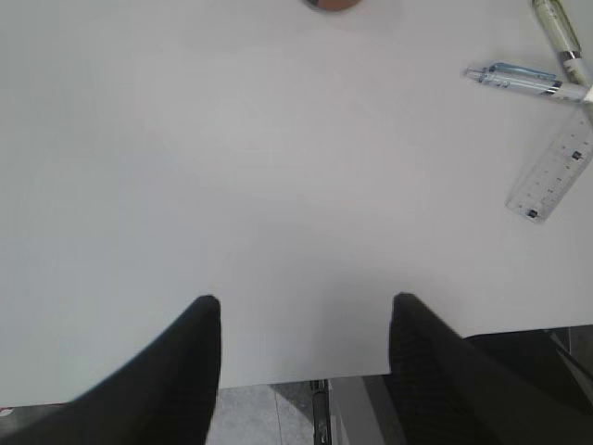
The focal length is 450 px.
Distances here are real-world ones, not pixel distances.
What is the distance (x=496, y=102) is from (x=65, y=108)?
318mm

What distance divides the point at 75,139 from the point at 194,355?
11.76 inches

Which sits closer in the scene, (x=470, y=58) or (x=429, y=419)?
(x=429, y=419)

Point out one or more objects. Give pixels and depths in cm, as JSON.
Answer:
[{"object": "worktop", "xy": [232, 167], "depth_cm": 34.2}]

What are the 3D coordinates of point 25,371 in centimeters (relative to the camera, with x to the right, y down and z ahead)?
(-21.1, 12.7, 35.6)

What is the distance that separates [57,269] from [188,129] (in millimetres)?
146

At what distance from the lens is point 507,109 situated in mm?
338

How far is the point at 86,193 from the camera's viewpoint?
34.5cm

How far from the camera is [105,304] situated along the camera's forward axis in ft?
1.152

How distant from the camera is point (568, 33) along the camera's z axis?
330mm

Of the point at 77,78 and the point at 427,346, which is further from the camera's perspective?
the point at 77,78

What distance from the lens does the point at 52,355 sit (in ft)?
1.165

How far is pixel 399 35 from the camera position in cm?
33.5

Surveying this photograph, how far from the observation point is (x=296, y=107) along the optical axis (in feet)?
1.110

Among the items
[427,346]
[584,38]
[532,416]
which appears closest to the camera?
[532,416]

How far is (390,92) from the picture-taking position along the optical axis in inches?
13.27

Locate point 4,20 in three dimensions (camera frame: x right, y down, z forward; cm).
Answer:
(-21.6, -13.8, 33.8)

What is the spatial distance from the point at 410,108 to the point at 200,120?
0.156 m
